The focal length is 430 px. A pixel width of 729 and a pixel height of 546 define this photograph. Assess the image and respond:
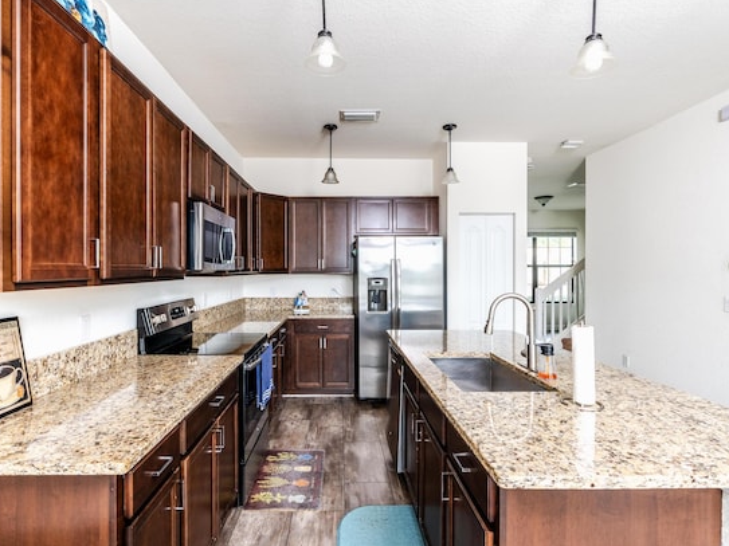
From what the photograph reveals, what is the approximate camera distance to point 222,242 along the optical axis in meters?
2.85

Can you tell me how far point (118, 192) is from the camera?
1.62m

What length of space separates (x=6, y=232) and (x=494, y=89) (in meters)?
3.14

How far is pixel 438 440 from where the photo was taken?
173 cm

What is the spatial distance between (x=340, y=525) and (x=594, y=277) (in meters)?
4.12

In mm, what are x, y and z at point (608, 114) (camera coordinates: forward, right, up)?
(3843, 2100, 1364)

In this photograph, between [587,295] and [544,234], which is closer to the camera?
[587,295]

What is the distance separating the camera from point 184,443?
1.55 metres

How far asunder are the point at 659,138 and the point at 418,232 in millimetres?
2377

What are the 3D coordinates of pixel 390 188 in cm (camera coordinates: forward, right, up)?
(525, 30, 102)

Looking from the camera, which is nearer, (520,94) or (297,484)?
(297,484)

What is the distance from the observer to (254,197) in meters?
4.29

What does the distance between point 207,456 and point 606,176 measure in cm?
488

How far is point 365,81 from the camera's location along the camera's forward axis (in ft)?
10.0

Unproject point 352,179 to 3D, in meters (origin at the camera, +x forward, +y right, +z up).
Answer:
(5.20, -0.15, 1.13)

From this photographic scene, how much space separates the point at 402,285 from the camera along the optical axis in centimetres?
446

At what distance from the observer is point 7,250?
42.4 inches

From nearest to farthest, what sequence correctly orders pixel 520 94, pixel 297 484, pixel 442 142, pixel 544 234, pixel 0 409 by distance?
pixel 0 409 < pixel 297 484 < pixel 520 94 < pixel 442 142 < pixel 544 234

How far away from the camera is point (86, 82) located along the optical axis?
1426mm

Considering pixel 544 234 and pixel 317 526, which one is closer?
pixel 317 526

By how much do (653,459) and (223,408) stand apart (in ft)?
5.63

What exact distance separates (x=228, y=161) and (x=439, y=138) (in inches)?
86.9

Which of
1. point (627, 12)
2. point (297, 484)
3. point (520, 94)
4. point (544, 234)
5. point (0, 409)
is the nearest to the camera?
point (0, 409)
